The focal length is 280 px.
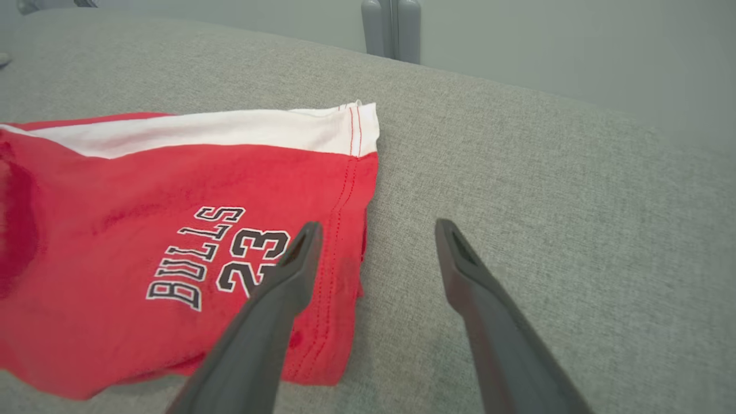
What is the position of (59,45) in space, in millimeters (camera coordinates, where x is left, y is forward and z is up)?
(358, 304, 188)

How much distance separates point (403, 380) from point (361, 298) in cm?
4.1

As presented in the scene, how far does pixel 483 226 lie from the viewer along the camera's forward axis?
158mm

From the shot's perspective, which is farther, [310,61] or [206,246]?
[310,61]

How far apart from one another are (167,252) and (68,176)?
96 millimetres

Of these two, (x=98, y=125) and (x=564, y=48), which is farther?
(x=564, y=48)

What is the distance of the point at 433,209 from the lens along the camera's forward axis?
165 millimetres

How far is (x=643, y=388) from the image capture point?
12.0 cm

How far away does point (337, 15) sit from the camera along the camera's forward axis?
532 mm

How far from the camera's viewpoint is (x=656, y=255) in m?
0.145

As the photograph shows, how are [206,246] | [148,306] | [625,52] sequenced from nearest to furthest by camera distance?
[148,306] → [206,246] → [625,52]

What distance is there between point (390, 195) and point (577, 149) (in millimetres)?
124

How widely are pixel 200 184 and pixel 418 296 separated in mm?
140

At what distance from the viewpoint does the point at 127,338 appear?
0.119m

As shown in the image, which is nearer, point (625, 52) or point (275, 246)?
point (275, 246)

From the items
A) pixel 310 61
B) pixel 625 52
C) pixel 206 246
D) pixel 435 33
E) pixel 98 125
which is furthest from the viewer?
pixel 435 33

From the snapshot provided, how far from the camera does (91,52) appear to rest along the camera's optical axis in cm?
28.4

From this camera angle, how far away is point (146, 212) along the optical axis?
16.0 cm

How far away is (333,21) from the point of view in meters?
0.546

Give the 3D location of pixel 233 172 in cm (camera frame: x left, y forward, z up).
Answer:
(8.2, 17.0, 2.1)

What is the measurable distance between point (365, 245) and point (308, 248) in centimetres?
6.7

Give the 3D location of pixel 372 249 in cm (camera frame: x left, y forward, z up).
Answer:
(-0.2, 15.7, -2.3)

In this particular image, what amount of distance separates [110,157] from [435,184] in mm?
213
